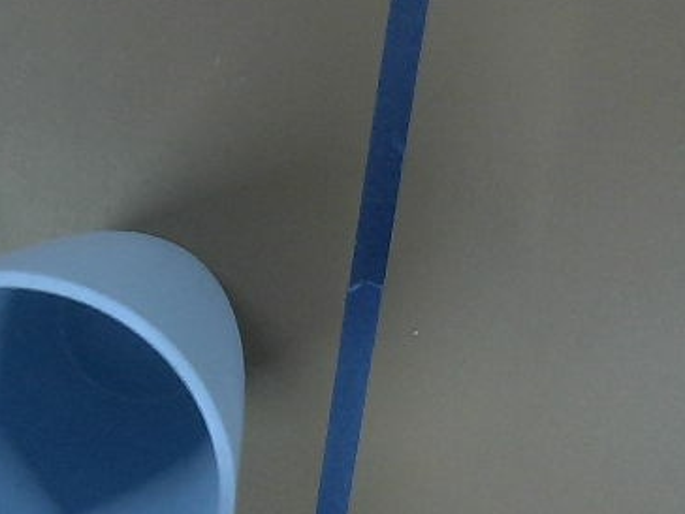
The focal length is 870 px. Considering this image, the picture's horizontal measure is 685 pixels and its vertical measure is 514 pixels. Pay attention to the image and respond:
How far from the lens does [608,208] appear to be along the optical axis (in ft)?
0.807

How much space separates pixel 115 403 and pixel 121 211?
0.057 metres

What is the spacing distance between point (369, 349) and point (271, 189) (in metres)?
0.055

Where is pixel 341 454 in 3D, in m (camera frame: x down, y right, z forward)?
(0.060, 0.000, 0.262)

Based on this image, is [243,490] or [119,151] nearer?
[119,151]

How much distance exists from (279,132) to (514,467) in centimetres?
12.2

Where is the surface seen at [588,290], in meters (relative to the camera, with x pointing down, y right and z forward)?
(0.010, 0.069, 0.251)

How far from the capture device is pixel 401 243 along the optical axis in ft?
0.814

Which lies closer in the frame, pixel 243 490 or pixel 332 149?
pixel 332 149

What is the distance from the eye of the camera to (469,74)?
23.9 cm

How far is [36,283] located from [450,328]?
13.7 centimetres

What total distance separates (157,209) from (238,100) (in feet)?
0.126

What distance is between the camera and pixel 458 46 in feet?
0.778

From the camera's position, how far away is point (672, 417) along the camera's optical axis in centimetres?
25.9

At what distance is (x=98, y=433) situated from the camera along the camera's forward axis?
241 mm

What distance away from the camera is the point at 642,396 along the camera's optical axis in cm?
25.8

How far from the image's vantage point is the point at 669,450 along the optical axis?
0.857ft

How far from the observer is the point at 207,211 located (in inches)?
9.69

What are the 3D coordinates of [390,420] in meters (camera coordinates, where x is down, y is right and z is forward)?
(0.049, 0.014, 0.259)

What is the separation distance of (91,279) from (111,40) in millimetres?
106
